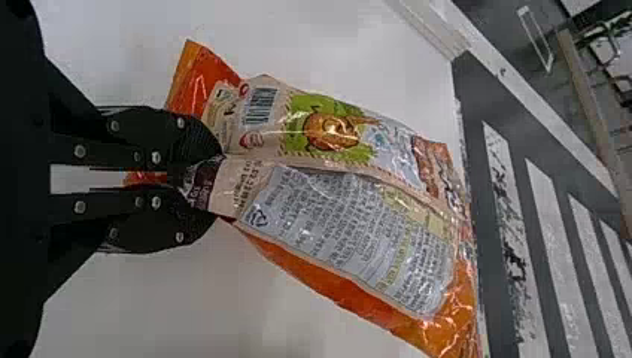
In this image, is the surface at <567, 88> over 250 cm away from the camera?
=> yes
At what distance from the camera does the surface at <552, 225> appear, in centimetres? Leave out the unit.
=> 283.8
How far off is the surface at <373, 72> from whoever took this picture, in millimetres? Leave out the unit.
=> 458
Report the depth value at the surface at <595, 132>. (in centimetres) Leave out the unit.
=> 552.9
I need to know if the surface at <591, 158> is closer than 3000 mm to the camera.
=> no
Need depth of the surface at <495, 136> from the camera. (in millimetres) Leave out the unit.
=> 2711
